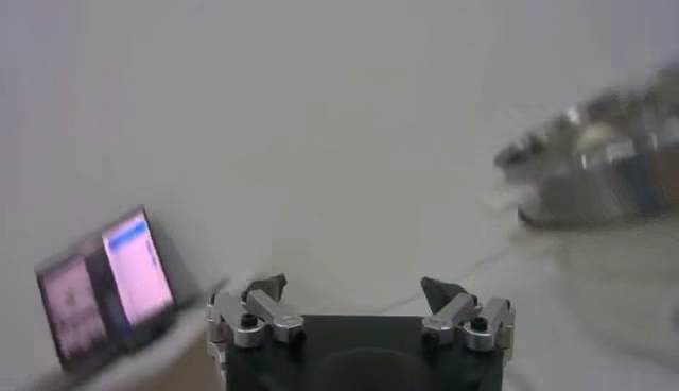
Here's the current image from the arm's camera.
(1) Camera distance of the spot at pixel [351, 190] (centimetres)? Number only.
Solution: 72.6
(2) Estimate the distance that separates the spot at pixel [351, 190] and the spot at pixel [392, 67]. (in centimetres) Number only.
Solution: 25.6
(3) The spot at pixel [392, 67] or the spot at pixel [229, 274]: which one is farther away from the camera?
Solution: spot at pixel [229, 274]
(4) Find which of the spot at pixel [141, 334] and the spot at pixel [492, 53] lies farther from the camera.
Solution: spot at pixel [492, 53]
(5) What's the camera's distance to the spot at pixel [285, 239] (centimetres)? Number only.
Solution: 76.4
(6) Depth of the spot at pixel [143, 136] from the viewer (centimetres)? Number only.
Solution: 79.7
